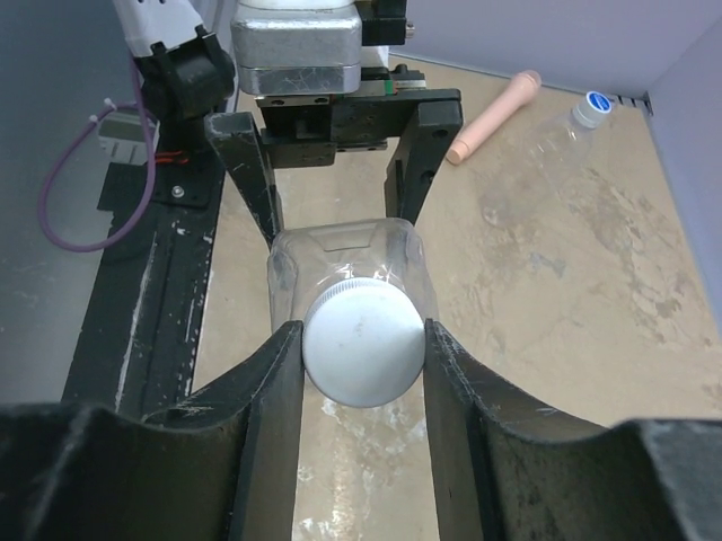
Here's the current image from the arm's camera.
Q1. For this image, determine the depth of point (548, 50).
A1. Approx. 77.0 centimetres.

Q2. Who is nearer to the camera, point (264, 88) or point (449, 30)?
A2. Point (264, 88).

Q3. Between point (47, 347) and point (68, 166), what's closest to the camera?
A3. Point (47, 347).

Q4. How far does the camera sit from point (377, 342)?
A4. Approx. 13.5 centimetres.

